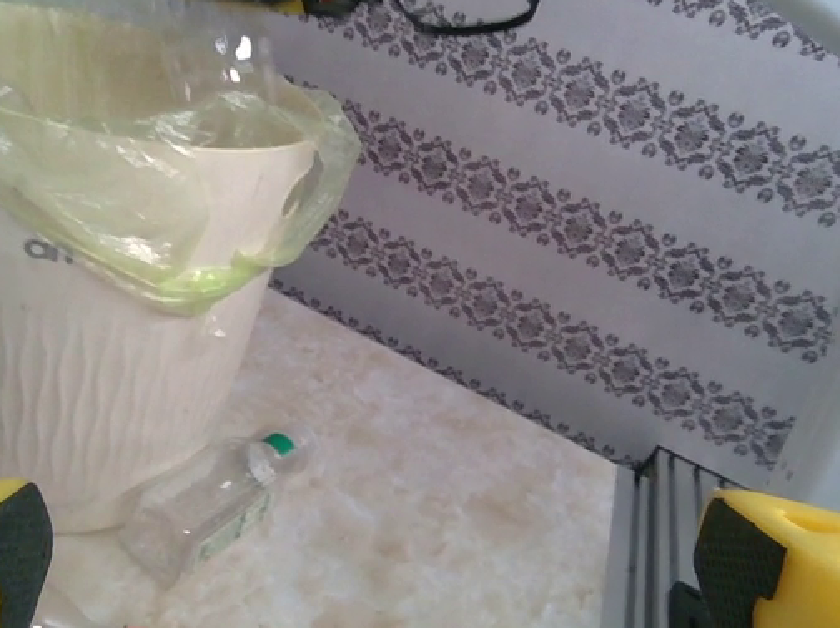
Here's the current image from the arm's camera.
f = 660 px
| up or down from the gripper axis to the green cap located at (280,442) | down |
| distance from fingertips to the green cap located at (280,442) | 17.4 inches |
